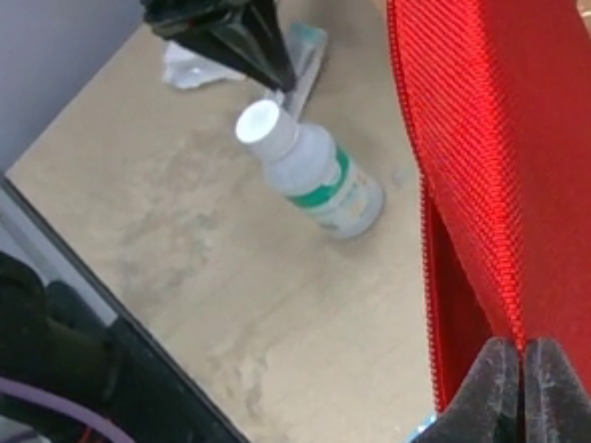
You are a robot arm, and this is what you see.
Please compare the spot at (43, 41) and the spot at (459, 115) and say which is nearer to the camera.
the spot at (459, 115)
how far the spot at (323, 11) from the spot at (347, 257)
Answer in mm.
about 221 mm
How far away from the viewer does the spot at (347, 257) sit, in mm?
about 551 mm
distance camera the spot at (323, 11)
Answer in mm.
about 679 mm
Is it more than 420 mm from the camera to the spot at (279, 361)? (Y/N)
Y
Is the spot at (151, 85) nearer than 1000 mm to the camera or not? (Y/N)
Y
